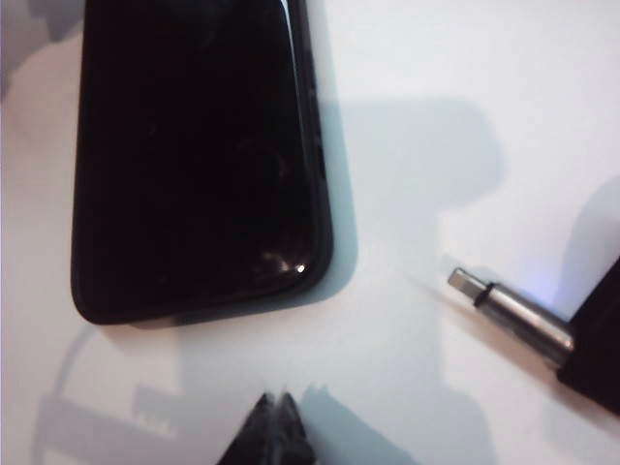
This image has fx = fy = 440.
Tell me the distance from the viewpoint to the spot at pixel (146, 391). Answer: Approx. 128 mm
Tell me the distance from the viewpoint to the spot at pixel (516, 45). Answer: Approx. 107 mm
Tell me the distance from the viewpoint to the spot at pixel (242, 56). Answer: Approx. 124 mm
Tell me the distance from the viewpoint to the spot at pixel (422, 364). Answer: Approx. 101 mm
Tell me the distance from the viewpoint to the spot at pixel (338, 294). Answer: Approx. 112 mm
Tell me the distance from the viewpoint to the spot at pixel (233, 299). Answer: Approx. 111 mm
